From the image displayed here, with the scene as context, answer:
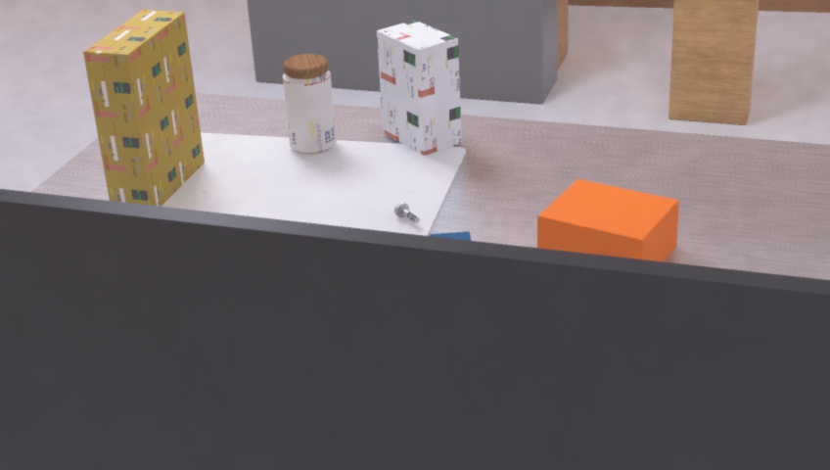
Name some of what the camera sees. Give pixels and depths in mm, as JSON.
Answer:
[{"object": "box", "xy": [420, 86], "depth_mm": 1751}, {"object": "jar", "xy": [308, 104], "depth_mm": 1778}]

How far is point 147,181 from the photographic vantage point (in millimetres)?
1660

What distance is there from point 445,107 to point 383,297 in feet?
2.665

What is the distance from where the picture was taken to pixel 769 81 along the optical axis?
3670mm

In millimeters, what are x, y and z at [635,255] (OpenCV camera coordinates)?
(244, 22, 1455)

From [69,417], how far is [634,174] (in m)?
0.844

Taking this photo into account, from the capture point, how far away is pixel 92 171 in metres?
1.811

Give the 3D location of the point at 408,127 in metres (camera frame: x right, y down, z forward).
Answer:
(-0.009, -0.147, 1.808)

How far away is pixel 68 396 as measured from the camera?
116.6 centimetres

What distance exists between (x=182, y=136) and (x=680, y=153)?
0.666 meters

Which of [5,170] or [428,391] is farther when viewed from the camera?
[5,170]

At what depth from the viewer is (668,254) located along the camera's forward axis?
1531 mm

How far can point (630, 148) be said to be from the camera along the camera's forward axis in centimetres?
179.6

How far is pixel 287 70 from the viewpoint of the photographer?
1.770 m

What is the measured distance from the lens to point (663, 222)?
1.489 meters

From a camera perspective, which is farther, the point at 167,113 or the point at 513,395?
the point at 167,113

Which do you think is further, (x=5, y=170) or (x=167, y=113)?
(x=5, y=170)

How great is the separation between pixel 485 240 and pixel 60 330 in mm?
605
